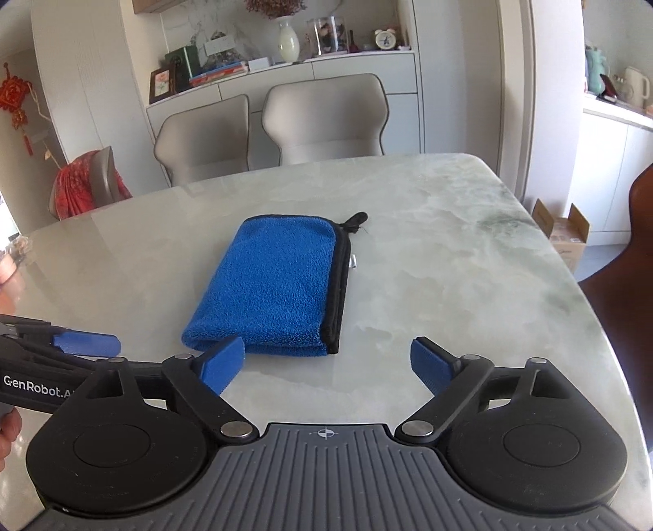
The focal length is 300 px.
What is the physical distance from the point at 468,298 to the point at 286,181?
1.276ft

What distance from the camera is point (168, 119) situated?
3.473ft

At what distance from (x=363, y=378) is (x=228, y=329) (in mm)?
116

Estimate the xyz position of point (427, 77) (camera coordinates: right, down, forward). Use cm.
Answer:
(41.0, -79.3, 103.0)

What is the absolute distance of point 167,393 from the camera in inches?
3.08

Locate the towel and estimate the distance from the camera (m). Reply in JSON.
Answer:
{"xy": [278, 286], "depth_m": 0.286}

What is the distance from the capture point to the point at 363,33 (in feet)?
3.835

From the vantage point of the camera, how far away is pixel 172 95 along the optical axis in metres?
1.158

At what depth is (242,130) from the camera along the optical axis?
101.9 centimetres

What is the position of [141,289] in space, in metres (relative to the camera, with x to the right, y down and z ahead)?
(-0.250, 0.026, 0.356)

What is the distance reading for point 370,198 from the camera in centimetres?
44.0

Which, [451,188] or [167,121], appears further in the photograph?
[167,121]

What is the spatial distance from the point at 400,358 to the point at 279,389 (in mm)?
98

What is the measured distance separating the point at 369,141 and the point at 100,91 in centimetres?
142.0

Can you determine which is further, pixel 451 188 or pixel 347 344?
pixel 451 188

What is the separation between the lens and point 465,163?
19.85 inches

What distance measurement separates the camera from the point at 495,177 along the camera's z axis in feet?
1.472
